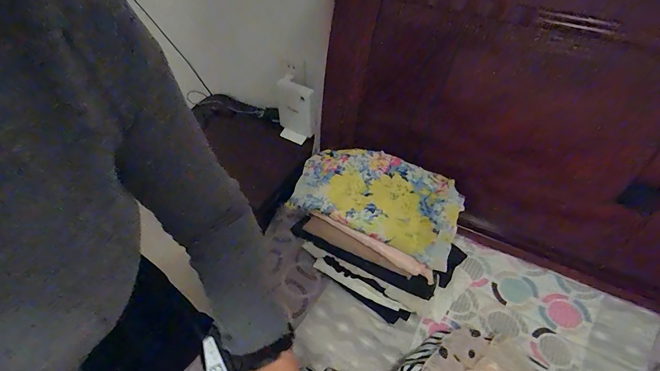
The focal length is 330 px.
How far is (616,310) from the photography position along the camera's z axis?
2.407ft

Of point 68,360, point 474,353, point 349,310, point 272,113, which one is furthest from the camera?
point 272,113

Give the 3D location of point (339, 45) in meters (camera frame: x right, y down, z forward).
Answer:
(0.024, -0.356, 0.839)

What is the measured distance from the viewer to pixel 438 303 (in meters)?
0.76

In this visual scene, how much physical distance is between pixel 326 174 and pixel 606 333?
699 mm

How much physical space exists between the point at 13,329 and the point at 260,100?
0.97 metres

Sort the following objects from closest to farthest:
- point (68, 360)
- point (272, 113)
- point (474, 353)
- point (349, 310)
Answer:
point (68, 360) → point (474, 353) → point (349, 310) → point (272, 113)

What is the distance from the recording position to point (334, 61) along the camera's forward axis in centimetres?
89.2

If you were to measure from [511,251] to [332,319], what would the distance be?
0.48 m

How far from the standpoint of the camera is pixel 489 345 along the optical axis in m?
0.69

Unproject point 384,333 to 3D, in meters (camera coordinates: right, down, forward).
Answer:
(0.121, 0.328, 0.733)

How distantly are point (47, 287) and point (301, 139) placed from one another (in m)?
0.88

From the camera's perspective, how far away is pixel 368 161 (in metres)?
0.73

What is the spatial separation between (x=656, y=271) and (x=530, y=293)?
24.6 cm

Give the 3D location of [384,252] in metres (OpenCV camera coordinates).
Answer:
(0.107, 0.134, 0.655)

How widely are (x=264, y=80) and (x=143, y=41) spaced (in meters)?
0.84

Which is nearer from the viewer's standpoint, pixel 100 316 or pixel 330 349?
pixel 100 316

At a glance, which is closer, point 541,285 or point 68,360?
point 68,360

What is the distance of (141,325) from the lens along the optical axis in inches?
26.39

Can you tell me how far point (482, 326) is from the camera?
2.427 ft

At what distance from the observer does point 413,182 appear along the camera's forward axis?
0.67 m

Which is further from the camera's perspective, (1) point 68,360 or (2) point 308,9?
(2) point 308,9

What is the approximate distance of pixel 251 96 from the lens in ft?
3.56
